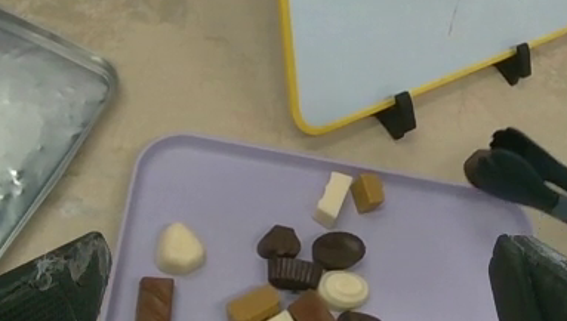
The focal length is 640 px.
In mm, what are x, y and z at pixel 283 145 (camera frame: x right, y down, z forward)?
(1, -11, 480)

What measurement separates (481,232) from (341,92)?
0.156m

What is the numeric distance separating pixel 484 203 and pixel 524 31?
0.567ft

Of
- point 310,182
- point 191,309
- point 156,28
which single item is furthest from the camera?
point 156,28

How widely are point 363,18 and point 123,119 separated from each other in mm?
183

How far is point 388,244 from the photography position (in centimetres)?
46.0

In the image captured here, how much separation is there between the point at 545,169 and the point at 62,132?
317 mm

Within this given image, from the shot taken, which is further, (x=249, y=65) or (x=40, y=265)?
(x=249, y=65)

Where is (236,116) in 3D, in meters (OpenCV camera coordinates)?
(-0.034, -0.033, 0.481)

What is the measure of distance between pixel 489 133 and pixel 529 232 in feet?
0.311

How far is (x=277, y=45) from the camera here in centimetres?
52.3

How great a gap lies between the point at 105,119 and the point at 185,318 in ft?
0.493

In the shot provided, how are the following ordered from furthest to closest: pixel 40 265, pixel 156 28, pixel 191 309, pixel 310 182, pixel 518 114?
1. pixel 518 114
2. pixel 156 28
3. pixel 310 182
4. pixel 191 309
5. pixel 40 265

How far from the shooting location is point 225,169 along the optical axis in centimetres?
45.5

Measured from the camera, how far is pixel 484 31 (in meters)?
0.525

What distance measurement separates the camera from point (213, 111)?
0.479m

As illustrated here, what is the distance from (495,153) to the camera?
1.308 feet

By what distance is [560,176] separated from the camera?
391 millimetres

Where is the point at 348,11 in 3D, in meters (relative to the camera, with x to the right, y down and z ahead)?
(0.046, -0.104, 0.438)

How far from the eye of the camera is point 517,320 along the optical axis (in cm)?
13.7

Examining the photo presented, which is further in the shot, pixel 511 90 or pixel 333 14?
pixel 511 90

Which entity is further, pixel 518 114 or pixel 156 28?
pixel 518 114

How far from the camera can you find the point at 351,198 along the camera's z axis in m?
0.470
